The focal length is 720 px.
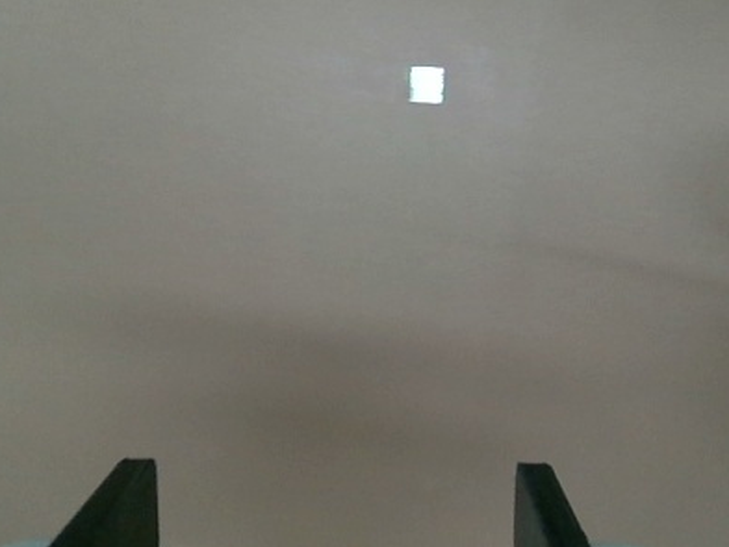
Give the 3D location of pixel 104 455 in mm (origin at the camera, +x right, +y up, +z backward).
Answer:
(-232, -161, -661)

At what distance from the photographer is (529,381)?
634 mm

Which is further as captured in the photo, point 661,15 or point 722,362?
point 722,362

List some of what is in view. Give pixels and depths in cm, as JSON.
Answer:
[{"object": "small white square", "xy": [425, 88], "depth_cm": 59.6}]

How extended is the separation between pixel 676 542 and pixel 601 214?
0.303m

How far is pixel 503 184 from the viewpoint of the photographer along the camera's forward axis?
23.89 inches

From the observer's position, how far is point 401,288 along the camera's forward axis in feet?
2.051

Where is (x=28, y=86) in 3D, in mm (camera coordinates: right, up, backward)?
(-288, 161, -610)

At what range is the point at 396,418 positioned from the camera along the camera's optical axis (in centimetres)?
64.5

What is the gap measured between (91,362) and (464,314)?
13.04 inches

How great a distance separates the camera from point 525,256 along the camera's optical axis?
24.25 inches

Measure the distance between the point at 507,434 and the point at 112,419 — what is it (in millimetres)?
350

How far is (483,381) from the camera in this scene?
0.635 metres

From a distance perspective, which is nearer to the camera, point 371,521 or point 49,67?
point 49,67

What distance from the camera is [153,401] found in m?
0.652

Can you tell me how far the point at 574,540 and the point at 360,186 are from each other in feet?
1.656

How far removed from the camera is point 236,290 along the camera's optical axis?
2.073 ft
